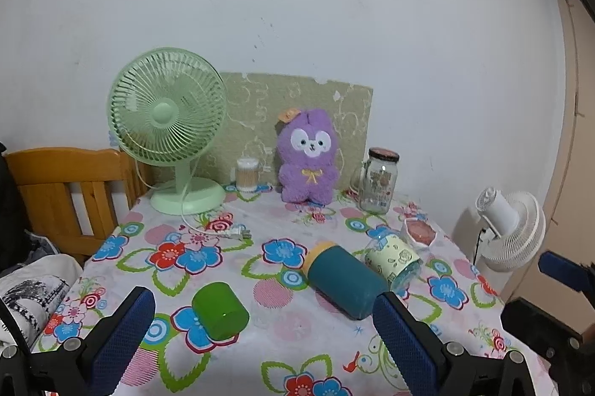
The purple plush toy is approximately 0.120 m in width.
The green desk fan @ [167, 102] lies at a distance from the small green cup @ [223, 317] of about 0.330 m.
